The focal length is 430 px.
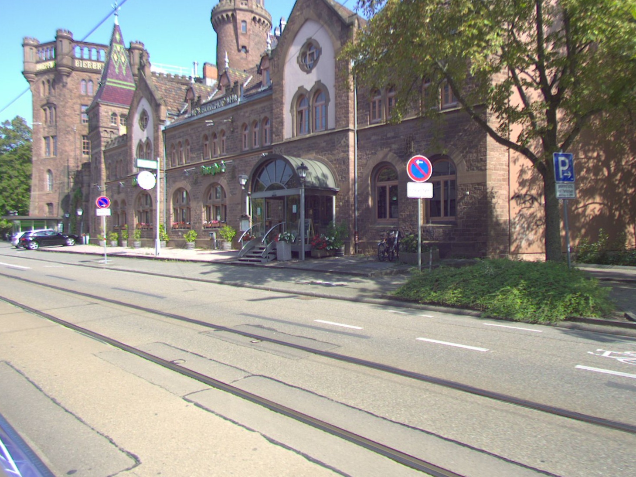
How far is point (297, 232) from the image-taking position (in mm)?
20594

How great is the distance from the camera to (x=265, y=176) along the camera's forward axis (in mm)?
19831

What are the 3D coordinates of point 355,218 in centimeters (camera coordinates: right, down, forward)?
(159, -82, 1838)

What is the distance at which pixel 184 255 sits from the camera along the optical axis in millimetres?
23961

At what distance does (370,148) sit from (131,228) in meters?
22.3

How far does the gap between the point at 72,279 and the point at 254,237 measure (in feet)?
23.1

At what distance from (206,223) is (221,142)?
4.92 meters

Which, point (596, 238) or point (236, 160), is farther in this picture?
point (236, 160)

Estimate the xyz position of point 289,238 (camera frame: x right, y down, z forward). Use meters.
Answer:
(-1.12, 0.01, 17.25)

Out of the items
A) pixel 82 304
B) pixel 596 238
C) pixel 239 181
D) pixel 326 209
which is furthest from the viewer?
pixel 239 181

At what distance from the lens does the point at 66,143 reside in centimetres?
5071

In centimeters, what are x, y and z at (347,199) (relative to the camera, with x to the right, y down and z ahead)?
(126, -162, 1829)

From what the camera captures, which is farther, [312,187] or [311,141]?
[311,141]

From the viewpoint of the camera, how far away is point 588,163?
15.9 m

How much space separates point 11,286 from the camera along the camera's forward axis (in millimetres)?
13572

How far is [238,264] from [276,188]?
467cm

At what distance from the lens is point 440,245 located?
15629 mm

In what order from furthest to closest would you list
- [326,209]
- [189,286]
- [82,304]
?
[326,209] → [189,286] → [82,304]

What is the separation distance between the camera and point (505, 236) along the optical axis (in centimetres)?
1466

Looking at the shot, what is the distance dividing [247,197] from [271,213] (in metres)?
2.82

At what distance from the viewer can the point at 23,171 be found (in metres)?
75.1

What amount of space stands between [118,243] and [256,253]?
21.6 m

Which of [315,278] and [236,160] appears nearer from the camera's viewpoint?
[315,278]
